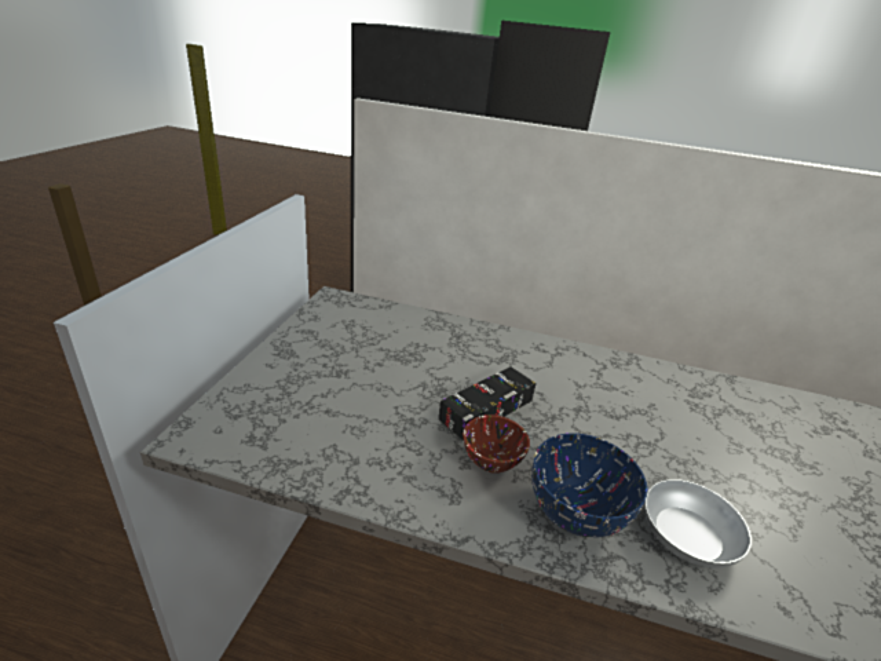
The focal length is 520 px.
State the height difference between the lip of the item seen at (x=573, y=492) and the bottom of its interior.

0.07 meters

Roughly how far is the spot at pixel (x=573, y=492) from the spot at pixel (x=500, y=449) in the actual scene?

0.13 meters

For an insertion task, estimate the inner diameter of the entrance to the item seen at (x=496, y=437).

0.09 meters

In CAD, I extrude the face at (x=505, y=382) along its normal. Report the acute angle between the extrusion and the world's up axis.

0°

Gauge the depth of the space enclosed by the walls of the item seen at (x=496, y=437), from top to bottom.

0.05 meters

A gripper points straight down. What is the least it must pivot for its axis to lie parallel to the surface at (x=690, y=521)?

90°

